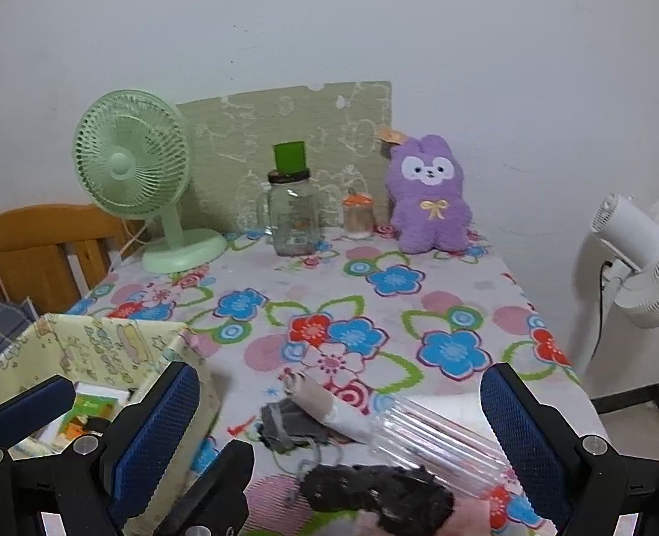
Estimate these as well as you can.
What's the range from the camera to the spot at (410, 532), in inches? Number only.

7.1

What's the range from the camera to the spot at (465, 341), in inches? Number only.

15.3

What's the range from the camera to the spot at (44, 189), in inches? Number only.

30.2

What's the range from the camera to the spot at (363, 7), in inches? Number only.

22.2

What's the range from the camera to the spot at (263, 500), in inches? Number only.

9.4

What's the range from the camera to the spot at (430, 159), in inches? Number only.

24.3

